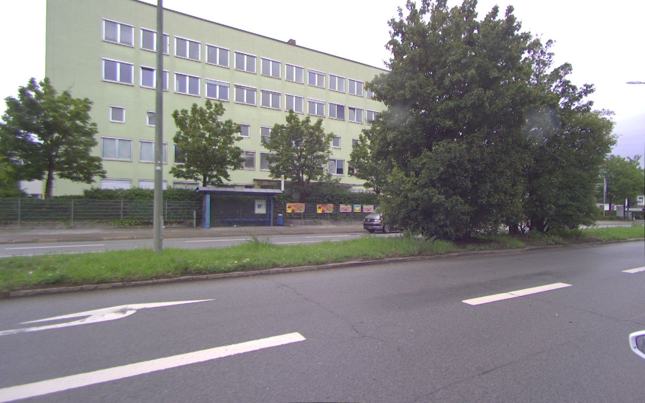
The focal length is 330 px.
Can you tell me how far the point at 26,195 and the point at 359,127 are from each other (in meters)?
19.8

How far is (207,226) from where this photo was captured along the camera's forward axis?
21.2 metres

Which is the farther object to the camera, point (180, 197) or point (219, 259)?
point (180, 197)

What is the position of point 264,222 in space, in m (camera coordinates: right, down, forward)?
(-4.54, 1.30, 24.78)

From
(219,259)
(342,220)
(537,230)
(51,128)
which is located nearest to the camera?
(219,259)

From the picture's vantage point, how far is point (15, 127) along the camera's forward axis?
676 inches

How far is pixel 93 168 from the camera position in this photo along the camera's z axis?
65.7 feet

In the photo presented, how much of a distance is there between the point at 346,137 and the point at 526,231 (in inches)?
1140

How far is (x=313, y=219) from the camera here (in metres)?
27.3

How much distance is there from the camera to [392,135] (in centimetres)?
1025

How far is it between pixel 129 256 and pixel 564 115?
49.4 ft

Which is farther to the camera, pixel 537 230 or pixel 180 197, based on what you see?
pixel 180 197

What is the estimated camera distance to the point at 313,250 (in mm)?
8170

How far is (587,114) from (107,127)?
3298 centimetres

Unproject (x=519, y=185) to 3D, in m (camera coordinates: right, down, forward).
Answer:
(7.45, -0.68, 12.70)

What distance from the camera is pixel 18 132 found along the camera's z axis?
17425 mm

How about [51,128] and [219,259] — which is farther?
[51,128]

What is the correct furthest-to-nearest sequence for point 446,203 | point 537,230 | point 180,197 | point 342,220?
point 342,220
point 180,197
point 537,230
point 446,203

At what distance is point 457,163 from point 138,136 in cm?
2895

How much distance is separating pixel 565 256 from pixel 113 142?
3251 cm

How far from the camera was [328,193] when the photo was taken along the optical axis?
28.4 meters

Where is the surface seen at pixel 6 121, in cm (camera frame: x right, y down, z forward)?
(-1869, -467, 1940)

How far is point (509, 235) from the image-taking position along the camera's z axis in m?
12.5
